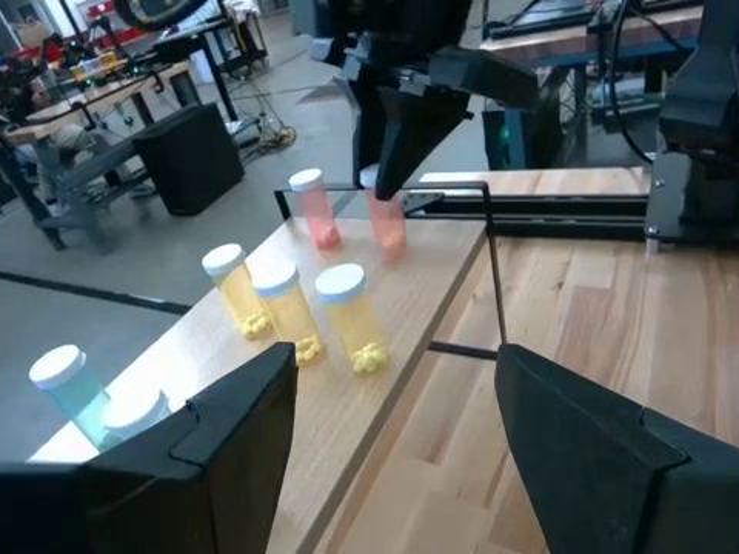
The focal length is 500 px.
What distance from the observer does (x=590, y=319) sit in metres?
0.475

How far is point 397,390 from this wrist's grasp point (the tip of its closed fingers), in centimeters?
17.0

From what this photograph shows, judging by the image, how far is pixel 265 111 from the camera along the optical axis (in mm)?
4421

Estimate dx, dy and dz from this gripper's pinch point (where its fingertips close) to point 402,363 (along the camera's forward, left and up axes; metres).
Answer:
(0.172, -0.010, -0.029)

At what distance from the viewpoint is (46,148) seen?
2.964 meters

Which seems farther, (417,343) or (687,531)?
(417,343)

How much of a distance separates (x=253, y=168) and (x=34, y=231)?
177.9cm

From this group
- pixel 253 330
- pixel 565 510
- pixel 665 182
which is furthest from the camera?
pixel 665 182

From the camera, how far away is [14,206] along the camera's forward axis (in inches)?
162.17

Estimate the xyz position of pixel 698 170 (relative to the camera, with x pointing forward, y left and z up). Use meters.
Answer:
(0.500, -0.328, 0.107)

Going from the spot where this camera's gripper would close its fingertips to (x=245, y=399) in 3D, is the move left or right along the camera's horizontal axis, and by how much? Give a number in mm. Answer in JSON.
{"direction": "left", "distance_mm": 27}

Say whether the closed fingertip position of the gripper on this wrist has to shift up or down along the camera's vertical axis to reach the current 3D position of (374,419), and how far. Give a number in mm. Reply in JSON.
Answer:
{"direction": "down", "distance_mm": 53}

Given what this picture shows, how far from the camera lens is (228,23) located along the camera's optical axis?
4294mm

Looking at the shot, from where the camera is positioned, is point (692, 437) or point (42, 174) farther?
point (42, 174)

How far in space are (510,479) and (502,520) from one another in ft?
0.105

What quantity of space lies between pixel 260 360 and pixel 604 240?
0.560 meters

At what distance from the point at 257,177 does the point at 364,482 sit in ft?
10.769

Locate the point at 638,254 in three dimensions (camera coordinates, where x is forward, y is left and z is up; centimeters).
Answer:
(53.4, -28.6, 2.4)

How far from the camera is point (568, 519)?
79mm

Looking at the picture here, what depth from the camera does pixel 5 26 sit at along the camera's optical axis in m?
3.621

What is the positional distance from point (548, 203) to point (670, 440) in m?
0.604

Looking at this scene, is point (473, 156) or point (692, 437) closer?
point (692, 437)

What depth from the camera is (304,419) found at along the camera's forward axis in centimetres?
26.6

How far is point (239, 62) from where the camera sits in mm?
4947

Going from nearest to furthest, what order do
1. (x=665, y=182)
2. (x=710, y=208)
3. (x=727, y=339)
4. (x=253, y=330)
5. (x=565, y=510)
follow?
(x=565, y=510) < (x=253, y=330) < (x=727, y=339) < (x=710, y=208) < (x=665, y=182)

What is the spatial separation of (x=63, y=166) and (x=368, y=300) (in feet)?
11.391

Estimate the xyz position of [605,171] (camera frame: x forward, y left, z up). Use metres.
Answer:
(0.680, -0.320, 0.143)
